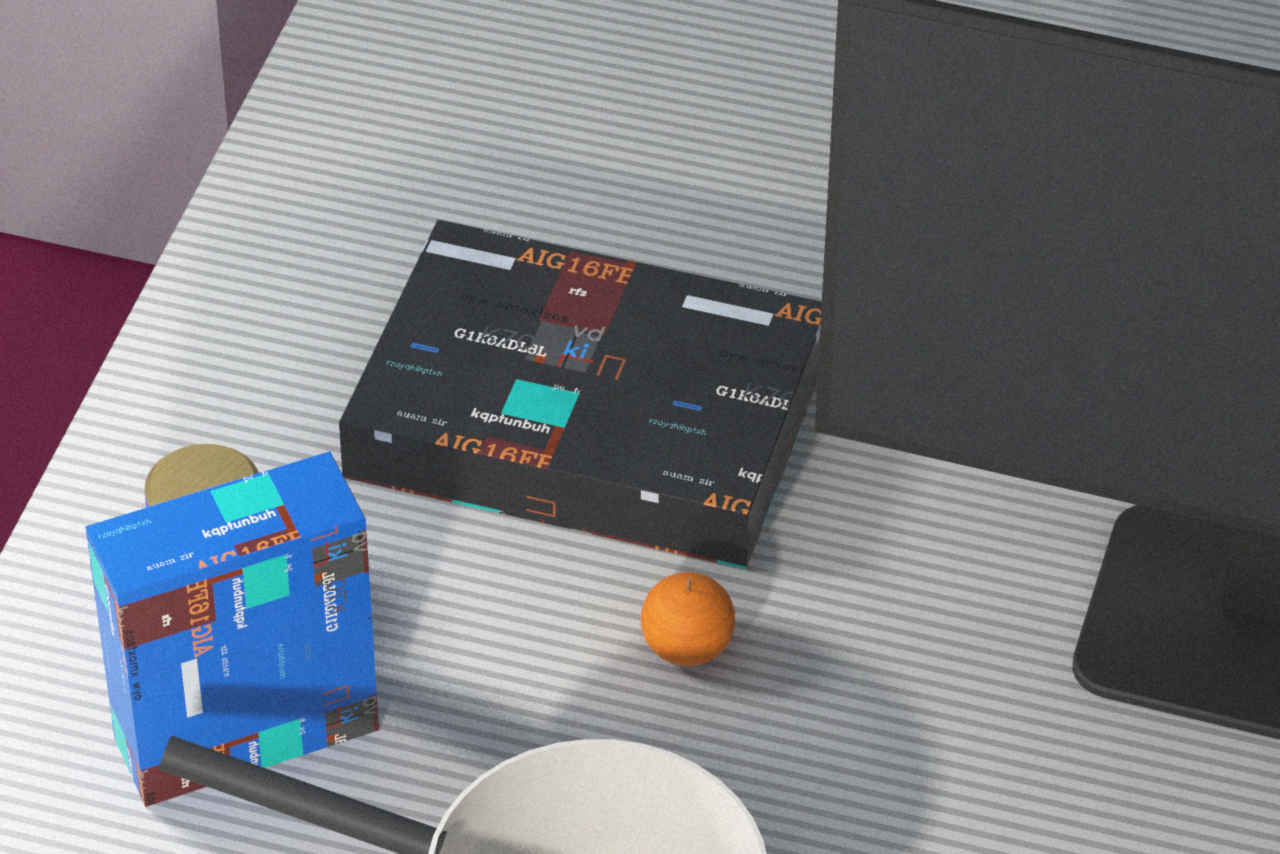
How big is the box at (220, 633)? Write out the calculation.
Actual size: about 17.0 cm
Edges: (105, 669), (369, 588)
Apparent size = sqrt((369 - 105)^2 + (669 - 588)^2) = 276 px
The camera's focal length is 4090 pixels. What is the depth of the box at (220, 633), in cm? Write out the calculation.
Depth = focal length * actual size / apparent size = 4090 * 17.0 / 276 = 251.9 cm
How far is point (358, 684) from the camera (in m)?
2.56
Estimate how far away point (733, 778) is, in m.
2.57
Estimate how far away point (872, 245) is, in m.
2.51
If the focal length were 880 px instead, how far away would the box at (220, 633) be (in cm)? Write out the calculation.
Depth = focal length * actual size / apparent size = 880 * 17.0 / 276 = 54.2 cm
